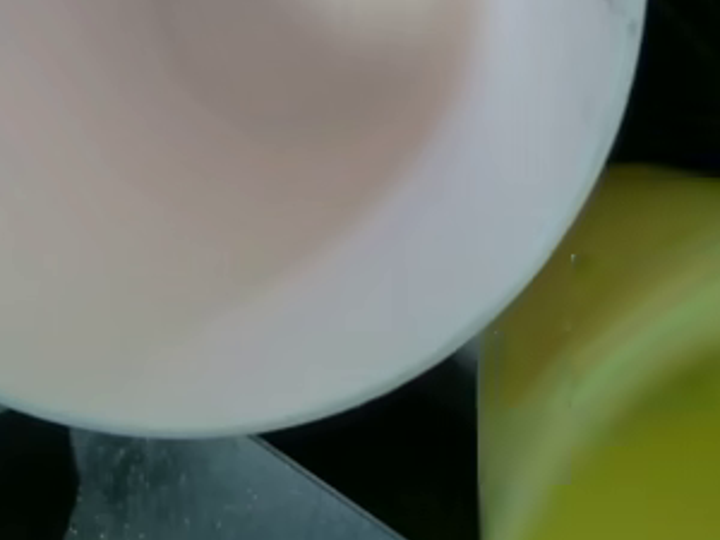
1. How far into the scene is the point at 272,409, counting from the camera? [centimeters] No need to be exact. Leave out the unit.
7
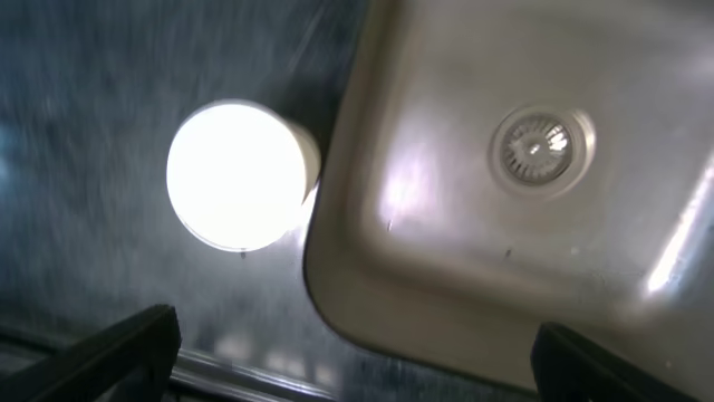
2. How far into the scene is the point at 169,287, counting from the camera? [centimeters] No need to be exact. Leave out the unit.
31
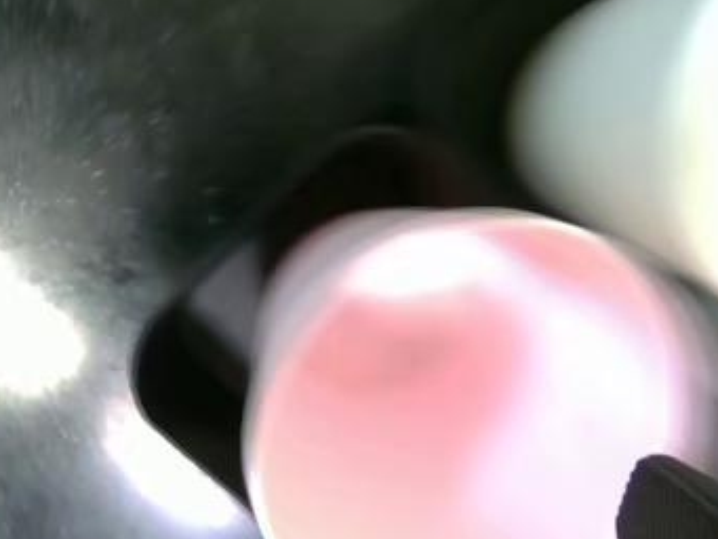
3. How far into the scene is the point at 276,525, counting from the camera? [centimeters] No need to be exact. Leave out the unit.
10
